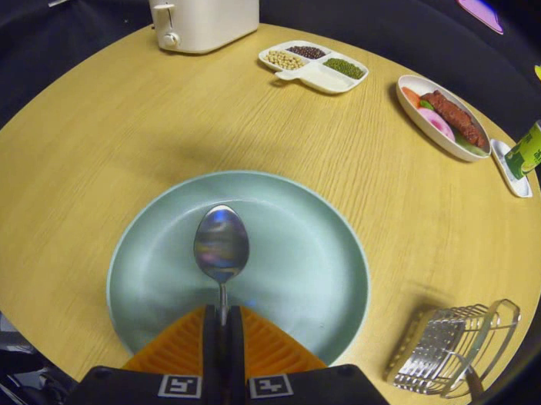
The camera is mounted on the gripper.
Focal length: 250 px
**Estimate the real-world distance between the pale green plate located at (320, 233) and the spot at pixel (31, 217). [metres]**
My estimate is 0.306 metres.

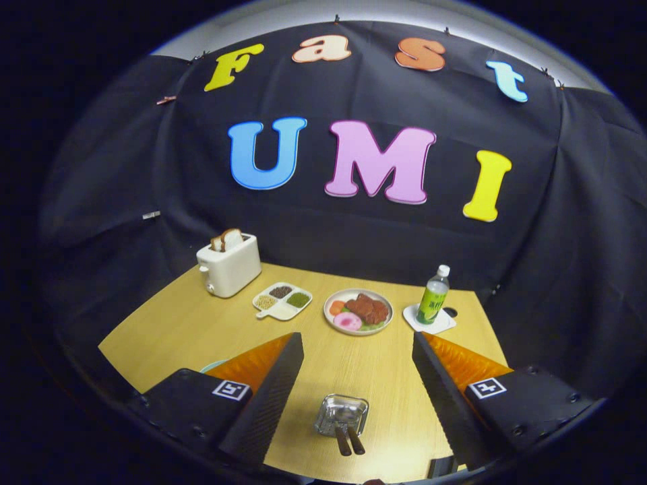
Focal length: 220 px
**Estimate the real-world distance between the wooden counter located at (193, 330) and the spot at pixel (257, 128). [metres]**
My estimate is 0.772 metres.

